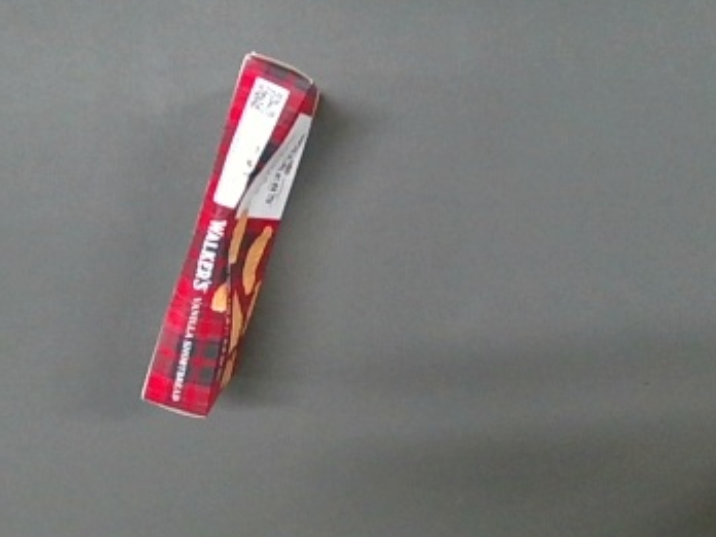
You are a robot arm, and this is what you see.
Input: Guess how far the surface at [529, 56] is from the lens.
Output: 54.0 cm.
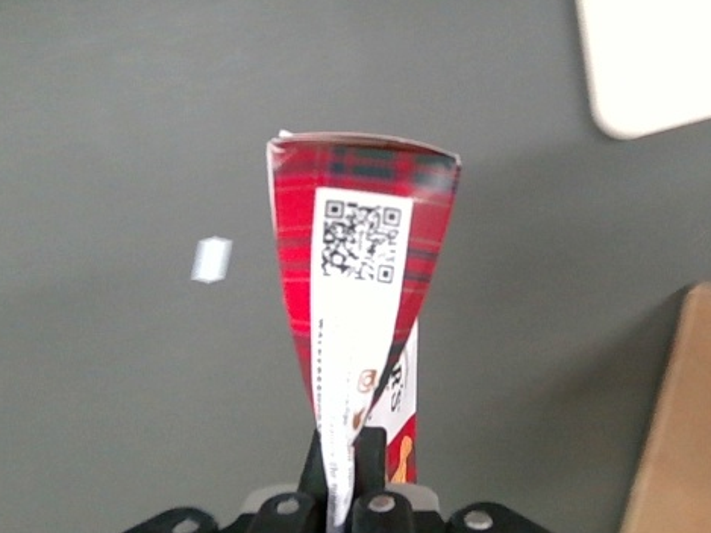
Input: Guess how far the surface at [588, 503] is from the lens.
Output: 61.5 cm.
